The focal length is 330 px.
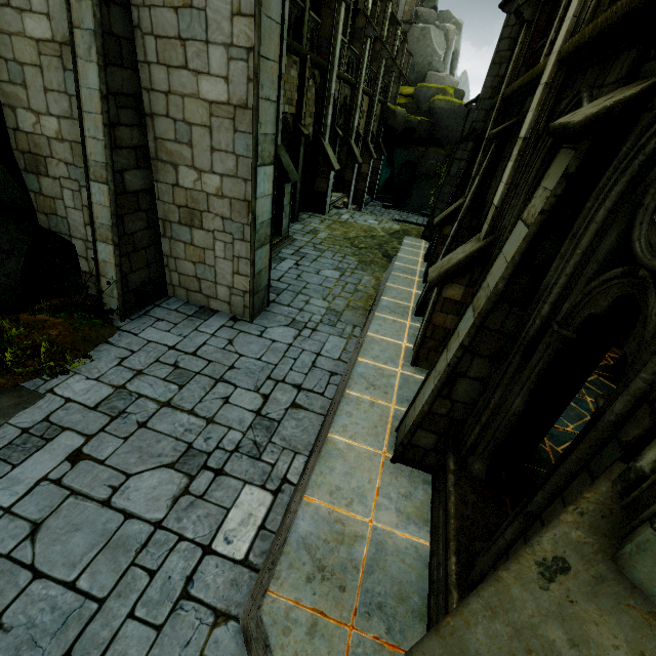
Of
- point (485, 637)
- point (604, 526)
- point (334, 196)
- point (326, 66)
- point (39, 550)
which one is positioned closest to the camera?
point (604, 526)

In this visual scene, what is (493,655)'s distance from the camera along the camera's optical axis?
4.96 feet

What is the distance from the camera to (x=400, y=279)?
11414 millimetres

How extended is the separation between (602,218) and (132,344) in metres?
7.78

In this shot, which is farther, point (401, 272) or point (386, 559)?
point (401, 272)

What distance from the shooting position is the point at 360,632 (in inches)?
131

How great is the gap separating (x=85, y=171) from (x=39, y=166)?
1.85 m

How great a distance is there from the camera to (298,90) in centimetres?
1353

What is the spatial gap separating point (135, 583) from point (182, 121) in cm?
754

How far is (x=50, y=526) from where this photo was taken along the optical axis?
396cm

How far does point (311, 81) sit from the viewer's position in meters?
14.6

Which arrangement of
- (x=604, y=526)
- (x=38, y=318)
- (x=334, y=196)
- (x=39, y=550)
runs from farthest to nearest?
(x=334, y=196) → (x=38, y=318) → (x=39, y=550) → (x=604, y=526)

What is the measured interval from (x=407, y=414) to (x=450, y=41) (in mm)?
53178

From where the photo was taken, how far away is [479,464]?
4.00 metres

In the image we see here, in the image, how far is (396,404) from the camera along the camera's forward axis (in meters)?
6.17

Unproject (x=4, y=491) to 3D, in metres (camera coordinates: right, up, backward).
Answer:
(-4.16, -2.10, -4.21)

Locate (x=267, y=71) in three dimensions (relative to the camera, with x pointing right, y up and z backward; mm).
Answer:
(-1098, 4623, -5906)

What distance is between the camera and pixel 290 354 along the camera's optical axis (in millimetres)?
7477

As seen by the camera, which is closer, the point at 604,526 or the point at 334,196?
the point at 604,526

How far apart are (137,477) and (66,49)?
763cm

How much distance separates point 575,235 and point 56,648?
20.1 ft

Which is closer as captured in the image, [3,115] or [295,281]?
[3,115]

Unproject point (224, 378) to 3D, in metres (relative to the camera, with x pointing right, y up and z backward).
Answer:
(-2.04, -1.01, -6.51)
